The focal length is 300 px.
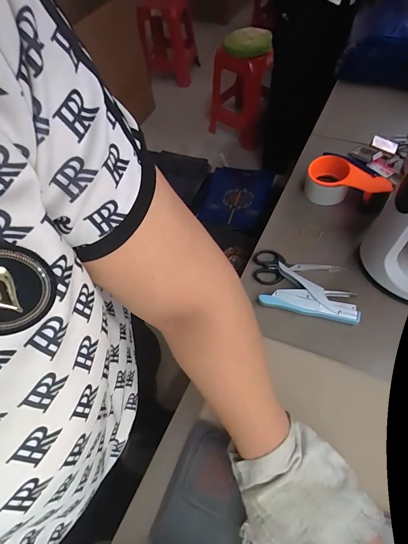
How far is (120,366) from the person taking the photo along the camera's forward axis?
292 millimetres

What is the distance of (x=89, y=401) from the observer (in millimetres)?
167

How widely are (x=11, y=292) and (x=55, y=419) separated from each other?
69 mm

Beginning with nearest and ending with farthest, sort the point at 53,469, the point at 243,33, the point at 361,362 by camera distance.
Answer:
the point at 53,469, the point at 361,362, the point at 243,33

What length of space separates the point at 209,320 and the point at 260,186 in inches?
57.20

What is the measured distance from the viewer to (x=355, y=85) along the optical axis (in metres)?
0.923

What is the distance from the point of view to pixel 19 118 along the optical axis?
11.0 centimetres

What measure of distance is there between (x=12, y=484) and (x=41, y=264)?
10.4cm

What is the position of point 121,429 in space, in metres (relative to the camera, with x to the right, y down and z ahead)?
(-0.086, 0.164, 0.316)

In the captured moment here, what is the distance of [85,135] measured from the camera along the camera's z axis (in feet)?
0.446

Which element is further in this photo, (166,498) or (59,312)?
(166,498)

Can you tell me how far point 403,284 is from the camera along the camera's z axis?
18.41 inches

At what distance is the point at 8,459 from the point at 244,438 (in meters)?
0.233

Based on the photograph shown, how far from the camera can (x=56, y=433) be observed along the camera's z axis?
149mm

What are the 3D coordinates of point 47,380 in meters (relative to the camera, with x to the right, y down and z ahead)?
(-0.071, 0.049, 0.137)

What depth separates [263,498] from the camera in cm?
31.1

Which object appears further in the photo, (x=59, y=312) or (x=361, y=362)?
(x=361, y=362)

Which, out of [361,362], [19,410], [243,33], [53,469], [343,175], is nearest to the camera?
[19,410]

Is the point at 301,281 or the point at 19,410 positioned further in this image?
the point at 301,281

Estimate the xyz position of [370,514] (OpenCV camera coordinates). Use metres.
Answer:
(0.176, 0.256, 0.321)

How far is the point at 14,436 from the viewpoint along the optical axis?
135 mm

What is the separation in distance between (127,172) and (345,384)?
497 mm

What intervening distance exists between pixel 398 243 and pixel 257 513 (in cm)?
38.6
